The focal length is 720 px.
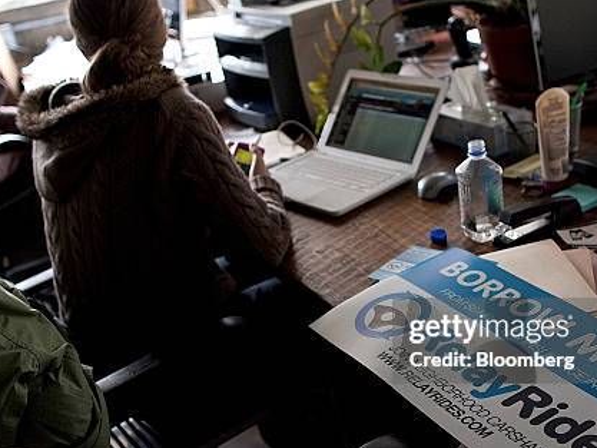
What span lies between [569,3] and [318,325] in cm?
97

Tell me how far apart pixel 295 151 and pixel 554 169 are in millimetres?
721

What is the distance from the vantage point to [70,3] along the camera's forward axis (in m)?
1.39

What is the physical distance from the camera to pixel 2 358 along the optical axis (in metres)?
0.83

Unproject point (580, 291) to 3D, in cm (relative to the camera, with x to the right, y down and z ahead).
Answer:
(42, 10, 106)

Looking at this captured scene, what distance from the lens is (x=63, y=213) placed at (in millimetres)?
1444

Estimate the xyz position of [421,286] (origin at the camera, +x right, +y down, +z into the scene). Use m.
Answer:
(0.19, 0.10, 1.13)

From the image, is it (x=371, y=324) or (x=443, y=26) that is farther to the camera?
(x=443, y=26)

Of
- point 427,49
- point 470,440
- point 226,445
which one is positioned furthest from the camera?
point 427,49

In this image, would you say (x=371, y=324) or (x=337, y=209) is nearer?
(x=371, y=324)

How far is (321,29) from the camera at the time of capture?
2028 mm

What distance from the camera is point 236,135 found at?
2.10 meters

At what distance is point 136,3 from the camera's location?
137 cm

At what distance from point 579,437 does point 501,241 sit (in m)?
0.49

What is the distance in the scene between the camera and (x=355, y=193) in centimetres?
151

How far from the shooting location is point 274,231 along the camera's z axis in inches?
53.2

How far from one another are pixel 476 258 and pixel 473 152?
0.74ft

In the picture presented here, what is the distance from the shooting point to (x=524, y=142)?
5.21 feet

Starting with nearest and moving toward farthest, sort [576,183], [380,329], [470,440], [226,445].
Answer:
[470,440]
[380,329]
[576,183]
[226,445]

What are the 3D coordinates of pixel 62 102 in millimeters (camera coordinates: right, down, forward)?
(-474, -244, 1465)

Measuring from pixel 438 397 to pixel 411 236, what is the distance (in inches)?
18.5

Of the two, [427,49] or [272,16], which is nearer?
[272,16]

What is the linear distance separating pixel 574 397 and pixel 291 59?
138cm
